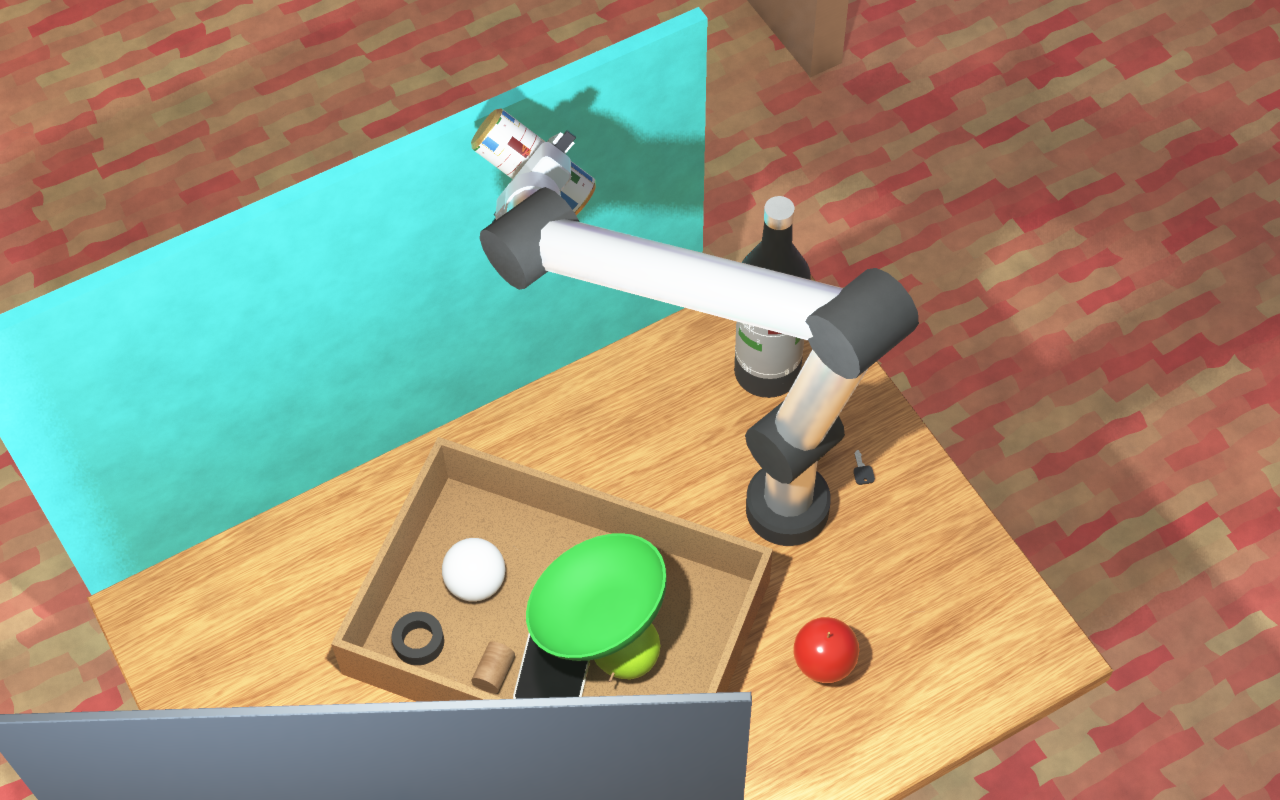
camera to pixel column 1223, row 368 longer than camera to the ball at column 473, row 569? Format: JSON
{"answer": true}
camera to the key at column 862, row 471 longer than camera to pixel column 496, row 386? Format: JSON
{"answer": false}
Does pixel column 459, row 407 or pixel column 939, row 691 sit farther from the camera? Format: JSON
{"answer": "pixel column 459, row 407"}
Tell me how far into the scene the cylinder at column 493, row 667 sits, measured from the camera. Answer in centimeters. Format: JSON
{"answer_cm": 199}
Pixel column 420, row 641: more than 400cm from the lens or not? Format: JSON
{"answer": false}
At what distance from the camera does pixel column 341, row 509 appear? Answer in centimeters. Format: JSON
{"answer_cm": 213}
Say how far pixel column 580, row 689 is from pixel column 496, row 386. Answer in centimeters. Format: JSON
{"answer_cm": 71}
Any idea how far the ball at column 473, row 569 is from the key at column 862, row 471? Answer in centimeters. Format: JSON
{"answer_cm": 45}
